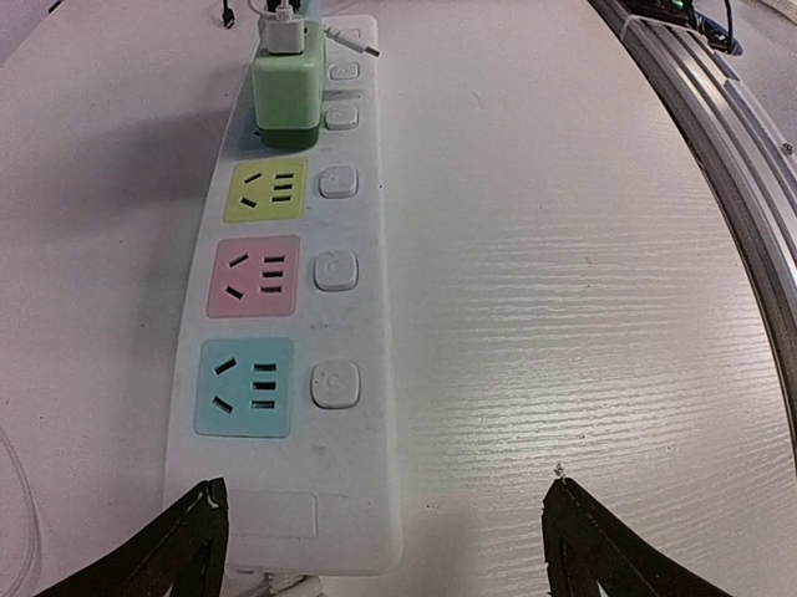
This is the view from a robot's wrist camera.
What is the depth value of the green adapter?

Approx. 15 centimetres.

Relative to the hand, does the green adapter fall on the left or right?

Left.

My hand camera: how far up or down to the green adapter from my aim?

Up by 10 centimetres.

